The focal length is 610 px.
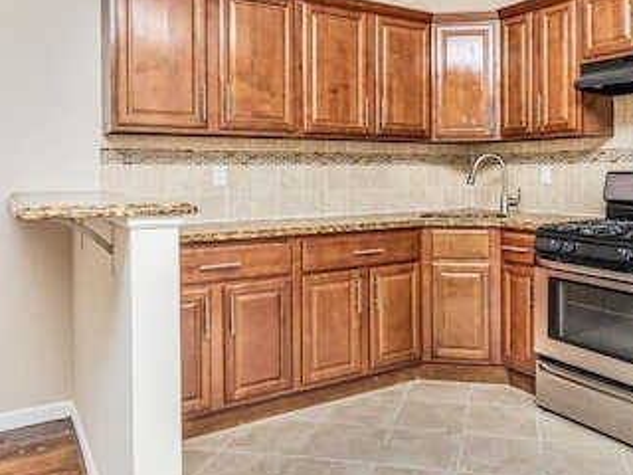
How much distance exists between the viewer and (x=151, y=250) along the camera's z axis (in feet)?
5.75

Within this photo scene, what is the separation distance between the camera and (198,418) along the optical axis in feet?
9.87

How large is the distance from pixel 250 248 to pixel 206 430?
852 millimetres

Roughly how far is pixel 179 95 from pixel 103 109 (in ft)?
1.28

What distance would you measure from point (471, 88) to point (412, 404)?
1941mm

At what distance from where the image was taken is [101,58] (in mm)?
3158

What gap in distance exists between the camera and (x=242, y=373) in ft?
10.1

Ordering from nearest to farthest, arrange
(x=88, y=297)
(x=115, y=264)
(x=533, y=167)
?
1. (x=115, y=264)
2. (x=88, y=297)
3. (x=533, y=167)

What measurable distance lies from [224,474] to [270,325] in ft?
2.30

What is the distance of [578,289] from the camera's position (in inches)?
111

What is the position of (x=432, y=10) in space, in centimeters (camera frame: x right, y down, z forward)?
(82, -161, 413)

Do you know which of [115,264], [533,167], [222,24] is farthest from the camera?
[533,167]

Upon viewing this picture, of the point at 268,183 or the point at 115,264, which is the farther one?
the point at 268,183

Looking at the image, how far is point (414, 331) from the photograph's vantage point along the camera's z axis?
352 cm

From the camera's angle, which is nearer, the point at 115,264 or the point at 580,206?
the point at 115,264

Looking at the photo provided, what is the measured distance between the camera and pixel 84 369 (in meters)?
2.83

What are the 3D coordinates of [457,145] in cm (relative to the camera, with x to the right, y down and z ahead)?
(102, -66, 425)

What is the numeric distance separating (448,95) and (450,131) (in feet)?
0.75

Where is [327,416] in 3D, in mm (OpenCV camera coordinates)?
(75, 874, 3174)

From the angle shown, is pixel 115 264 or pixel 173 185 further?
pixel 173 185

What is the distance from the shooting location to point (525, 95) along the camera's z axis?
350 cm

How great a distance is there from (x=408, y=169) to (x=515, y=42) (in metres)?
1.11

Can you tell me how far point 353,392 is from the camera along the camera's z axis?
342cm
